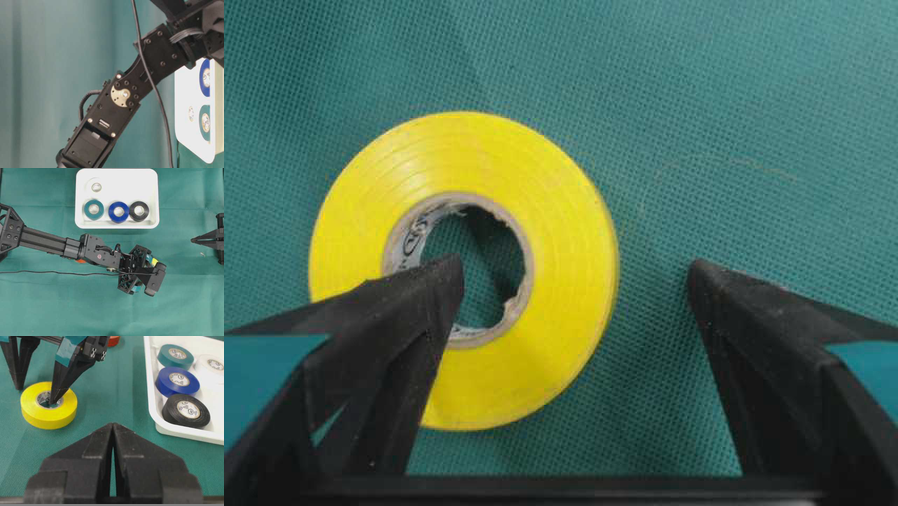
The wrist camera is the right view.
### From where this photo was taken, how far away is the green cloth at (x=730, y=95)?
about 17.0 cm

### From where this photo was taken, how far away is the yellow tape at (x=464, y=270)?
about 17.8 cm

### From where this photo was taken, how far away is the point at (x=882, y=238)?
about 16.4 cm

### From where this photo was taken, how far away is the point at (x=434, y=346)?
about 15.2 cm

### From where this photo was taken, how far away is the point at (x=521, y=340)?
about 15.5 cm

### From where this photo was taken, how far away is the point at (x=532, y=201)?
about 15.6 cm

